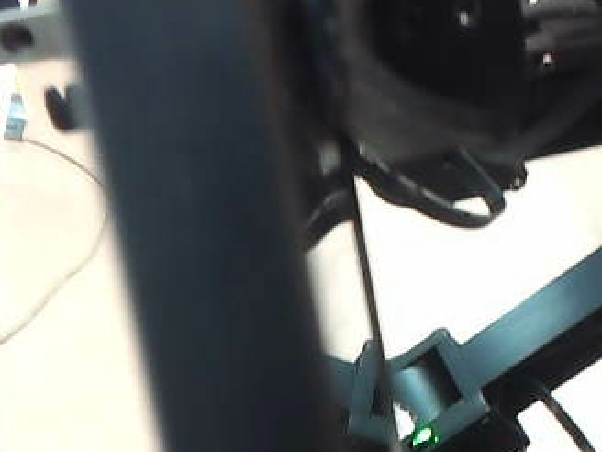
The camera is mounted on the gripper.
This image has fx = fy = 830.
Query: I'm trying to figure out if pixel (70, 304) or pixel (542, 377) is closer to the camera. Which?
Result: pixel (542, 377)
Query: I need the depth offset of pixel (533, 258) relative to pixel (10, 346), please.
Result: roughly 124 cm
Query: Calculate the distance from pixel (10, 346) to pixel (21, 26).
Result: roughly 143 cm
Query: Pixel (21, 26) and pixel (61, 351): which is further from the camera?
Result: pixel (61, 351)
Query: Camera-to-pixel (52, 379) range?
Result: roughly 149 cm
